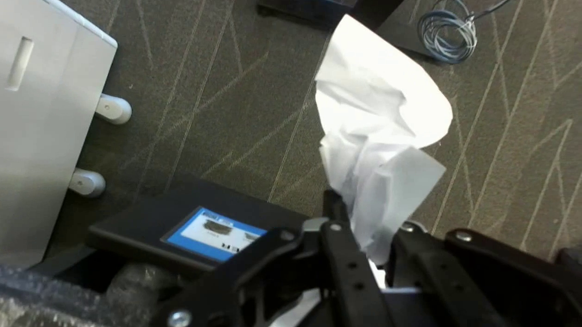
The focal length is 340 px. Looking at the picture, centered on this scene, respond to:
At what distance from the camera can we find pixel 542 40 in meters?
1.126

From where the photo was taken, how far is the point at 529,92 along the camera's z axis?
112.8 cm

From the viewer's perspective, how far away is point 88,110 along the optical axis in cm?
93.9

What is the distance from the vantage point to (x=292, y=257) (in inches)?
4.45

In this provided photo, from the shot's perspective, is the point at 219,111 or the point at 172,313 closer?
the point at 172,313

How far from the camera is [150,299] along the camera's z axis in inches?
16.09

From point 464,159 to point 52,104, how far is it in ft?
3.852

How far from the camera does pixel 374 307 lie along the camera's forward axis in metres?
0.079

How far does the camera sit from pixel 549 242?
1157 millimetres

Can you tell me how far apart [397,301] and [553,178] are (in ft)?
4.453

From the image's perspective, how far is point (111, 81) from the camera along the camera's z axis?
1.012 m

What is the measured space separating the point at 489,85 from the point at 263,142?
0.764 m

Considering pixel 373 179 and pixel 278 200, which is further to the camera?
pixel 278 200

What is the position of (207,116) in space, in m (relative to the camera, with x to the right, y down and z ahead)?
(-0.257, -0.146, 1.041)

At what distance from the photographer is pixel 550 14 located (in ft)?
3.690

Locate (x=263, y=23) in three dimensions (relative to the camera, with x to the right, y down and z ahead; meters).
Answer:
(-0.085, -0.428, 1.042)

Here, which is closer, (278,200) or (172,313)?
(172,313)

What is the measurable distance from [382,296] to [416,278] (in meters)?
0.020

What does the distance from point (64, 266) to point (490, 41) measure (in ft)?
4.176

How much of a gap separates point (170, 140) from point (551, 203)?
1269 millimetres

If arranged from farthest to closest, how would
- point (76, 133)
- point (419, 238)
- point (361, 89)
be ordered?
point (76, 133)
point (361, 89)
point (419, 238)

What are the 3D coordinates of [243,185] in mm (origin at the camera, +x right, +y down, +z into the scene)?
(-149, 69, 1061)

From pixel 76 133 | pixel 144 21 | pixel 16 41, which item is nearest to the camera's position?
pixel 16 41
